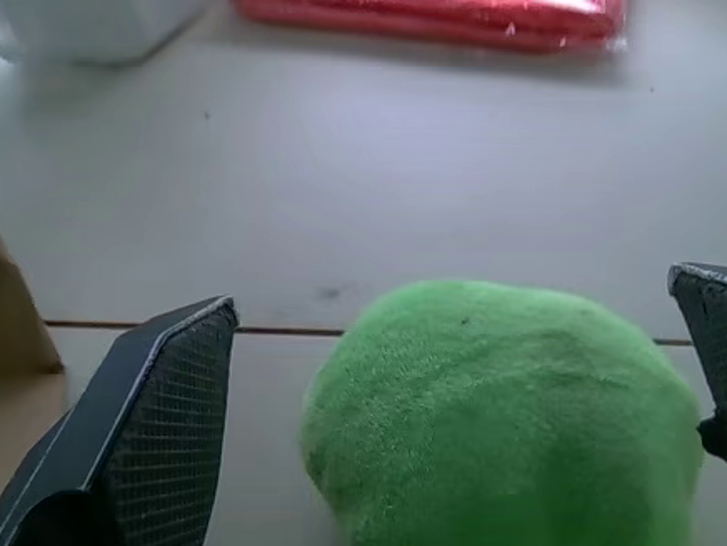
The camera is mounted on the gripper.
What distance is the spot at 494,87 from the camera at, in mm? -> 308 mm
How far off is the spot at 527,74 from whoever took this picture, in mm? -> 316 mm
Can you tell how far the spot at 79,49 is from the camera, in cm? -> 34.0 cm
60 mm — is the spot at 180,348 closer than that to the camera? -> No
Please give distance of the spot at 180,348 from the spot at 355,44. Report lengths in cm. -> 28.6 cm
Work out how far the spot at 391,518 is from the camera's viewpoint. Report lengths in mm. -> 124 mm
